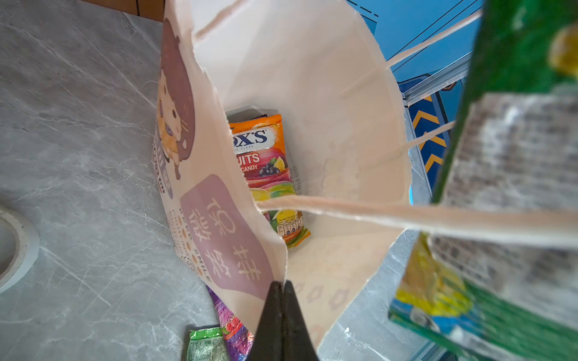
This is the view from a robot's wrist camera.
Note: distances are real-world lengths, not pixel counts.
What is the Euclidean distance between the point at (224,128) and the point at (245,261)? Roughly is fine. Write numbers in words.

Seven centimetres

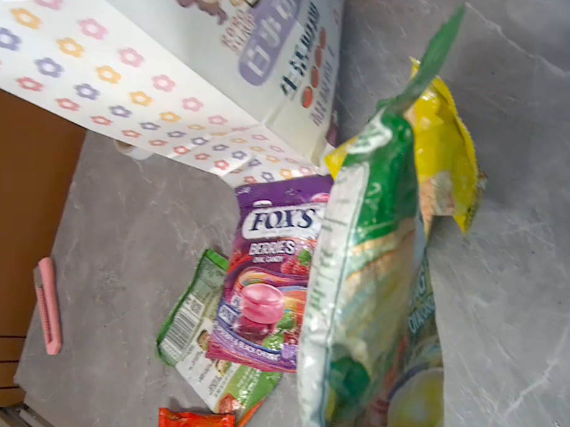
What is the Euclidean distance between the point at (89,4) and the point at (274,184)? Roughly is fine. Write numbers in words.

Twenty-three centimetres

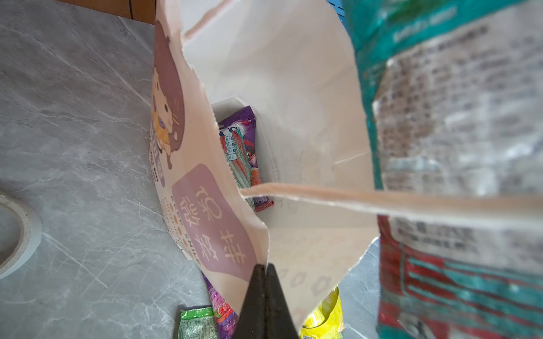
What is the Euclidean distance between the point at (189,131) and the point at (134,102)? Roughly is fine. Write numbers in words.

Twenty-nine centimetres

